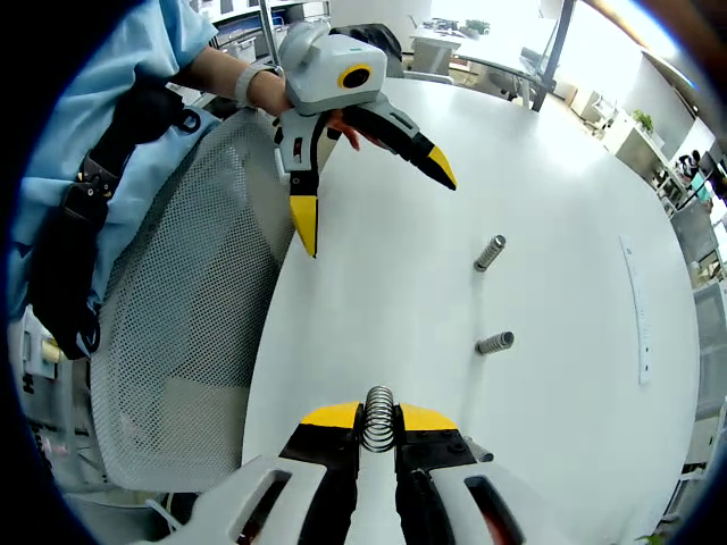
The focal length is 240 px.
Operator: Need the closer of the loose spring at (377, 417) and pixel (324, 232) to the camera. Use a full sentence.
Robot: Of pixel (324, 232) and the loose spring at (377, 417), the one nearer the lens is the loose spring at (377, 417).
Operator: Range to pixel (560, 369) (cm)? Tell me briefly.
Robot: In camera coordinates, pixel (560, 369) has a depth of 21.3 centimeters.
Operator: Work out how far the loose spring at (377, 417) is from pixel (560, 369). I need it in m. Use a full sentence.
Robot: The direct distance between the loose spring at (377, 417) and pixel (560, 369) works out to 0.253 meters.
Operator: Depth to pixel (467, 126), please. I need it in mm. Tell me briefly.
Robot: Pixel (467, 126) appears at a camera distance of 374 millimeters.
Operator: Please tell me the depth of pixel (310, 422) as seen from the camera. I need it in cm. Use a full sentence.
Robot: From where the picture was taken, pixel (310, 422) is about 8.0 centimeters away.
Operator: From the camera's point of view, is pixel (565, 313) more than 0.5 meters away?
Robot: No.
